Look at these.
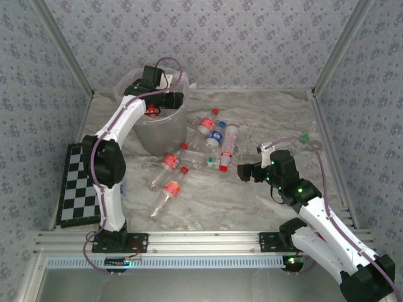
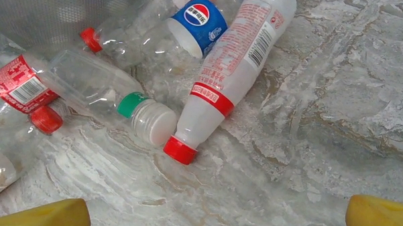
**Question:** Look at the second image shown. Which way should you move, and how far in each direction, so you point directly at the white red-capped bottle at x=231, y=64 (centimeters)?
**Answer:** I'd say 1.5 cm right and 0.6 cm up.

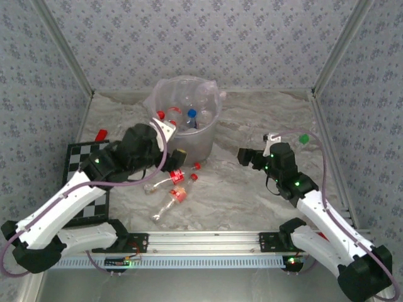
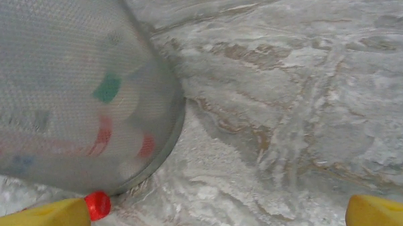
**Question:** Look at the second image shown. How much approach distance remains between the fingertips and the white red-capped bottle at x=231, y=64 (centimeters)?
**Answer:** Roughly 17.4 cm.

